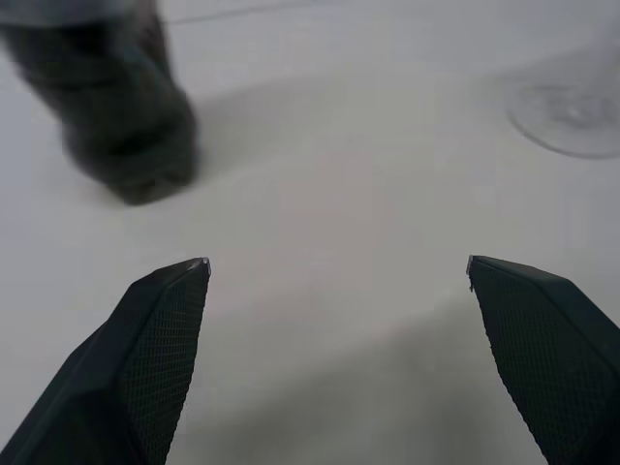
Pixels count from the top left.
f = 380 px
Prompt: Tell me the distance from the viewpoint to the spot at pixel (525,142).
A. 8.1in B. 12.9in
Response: A

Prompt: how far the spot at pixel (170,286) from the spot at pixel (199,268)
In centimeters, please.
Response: 1.6cm.

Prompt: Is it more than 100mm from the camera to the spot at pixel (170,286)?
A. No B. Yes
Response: A

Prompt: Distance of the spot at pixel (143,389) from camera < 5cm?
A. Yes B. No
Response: B

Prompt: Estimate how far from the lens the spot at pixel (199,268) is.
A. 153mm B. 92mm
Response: B

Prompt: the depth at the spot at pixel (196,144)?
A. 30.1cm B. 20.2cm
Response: B

